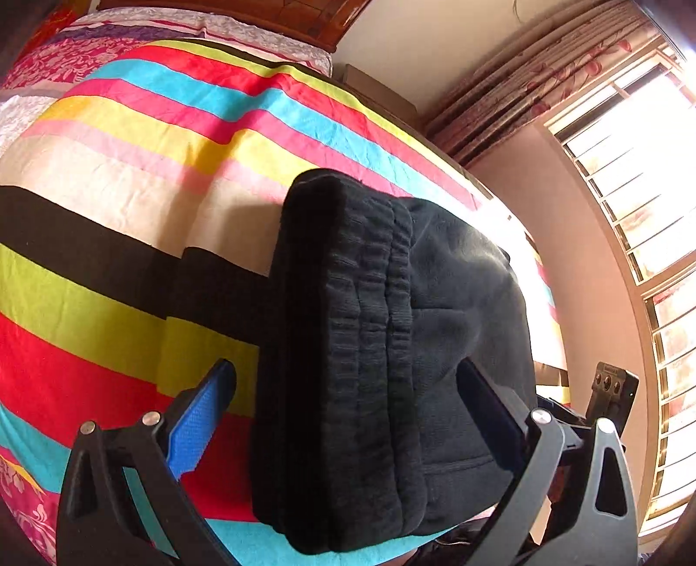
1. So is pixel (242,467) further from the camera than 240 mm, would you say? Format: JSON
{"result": false}
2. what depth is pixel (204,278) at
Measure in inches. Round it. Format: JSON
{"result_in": 5}
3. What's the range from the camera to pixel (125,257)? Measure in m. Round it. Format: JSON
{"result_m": 0.12}
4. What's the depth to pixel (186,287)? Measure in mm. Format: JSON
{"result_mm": 123}
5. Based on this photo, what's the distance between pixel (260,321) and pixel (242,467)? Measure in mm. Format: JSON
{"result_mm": 79}
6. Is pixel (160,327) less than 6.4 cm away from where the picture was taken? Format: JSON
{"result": false}
